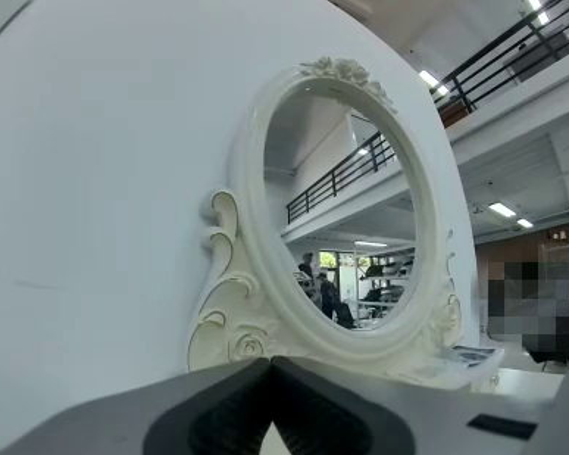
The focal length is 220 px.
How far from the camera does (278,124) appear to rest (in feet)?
1.406

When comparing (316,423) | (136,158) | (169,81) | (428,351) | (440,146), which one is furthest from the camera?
(440,146)

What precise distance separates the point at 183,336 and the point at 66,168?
0.342 m

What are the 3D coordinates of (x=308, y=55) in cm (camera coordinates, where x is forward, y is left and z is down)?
(56.9, -7.5, -50.6)

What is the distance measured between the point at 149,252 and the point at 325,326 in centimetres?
29.7

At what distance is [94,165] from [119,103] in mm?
137

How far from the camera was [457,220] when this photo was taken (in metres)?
0.692

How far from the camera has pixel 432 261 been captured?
484mm

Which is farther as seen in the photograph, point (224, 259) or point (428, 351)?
point (428, 351)

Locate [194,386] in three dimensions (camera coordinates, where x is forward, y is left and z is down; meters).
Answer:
(0.063, 0.031, 0.056)

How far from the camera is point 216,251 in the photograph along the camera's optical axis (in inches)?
12.03

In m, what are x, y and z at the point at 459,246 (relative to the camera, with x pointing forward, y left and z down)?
(0.656, -0.598, 0.057)

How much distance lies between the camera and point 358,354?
0.338 meters

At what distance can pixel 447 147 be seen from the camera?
2.691ft

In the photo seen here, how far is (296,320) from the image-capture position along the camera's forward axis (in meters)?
0.310

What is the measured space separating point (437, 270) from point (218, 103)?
0.613 metres

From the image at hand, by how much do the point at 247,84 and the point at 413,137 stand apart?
461 millimetres

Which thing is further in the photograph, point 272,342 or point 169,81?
point 169,81

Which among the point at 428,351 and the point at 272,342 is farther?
the point at 428,351

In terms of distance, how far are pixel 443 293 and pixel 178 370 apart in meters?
0.594

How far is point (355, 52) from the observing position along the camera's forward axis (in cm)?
69.9

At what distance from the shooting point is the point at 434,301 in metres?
0.447

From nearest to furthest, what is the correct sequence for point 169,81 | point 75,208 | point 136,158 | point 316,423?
point 316,423 → point 75,208 → point 136,158 → point 169,81
